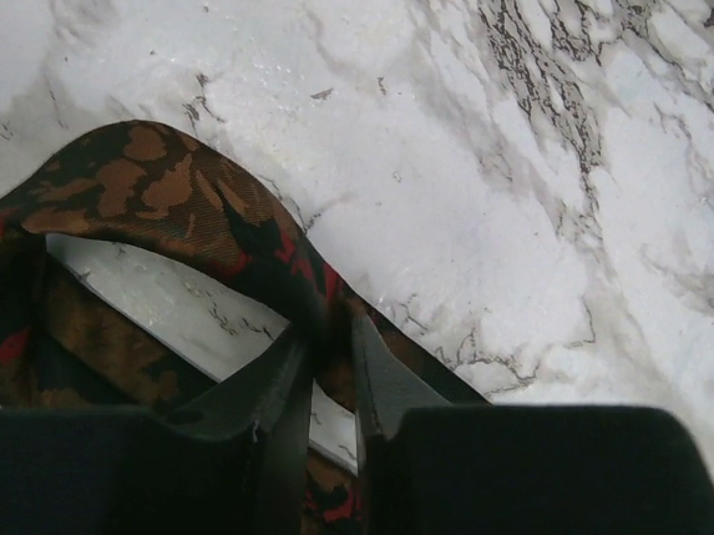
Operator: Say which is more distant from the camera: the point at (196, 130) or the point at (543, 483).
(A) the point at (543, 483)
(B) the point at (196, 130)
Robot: B
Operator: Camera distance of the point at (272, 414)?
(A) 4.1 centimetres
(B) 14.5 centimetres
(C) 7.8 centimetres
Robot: C
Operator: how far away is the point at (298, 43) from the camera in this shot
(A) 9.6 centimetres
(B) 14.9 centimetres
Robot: B
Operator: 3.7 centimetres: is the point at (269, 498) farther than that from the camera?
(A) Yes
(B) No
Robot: A
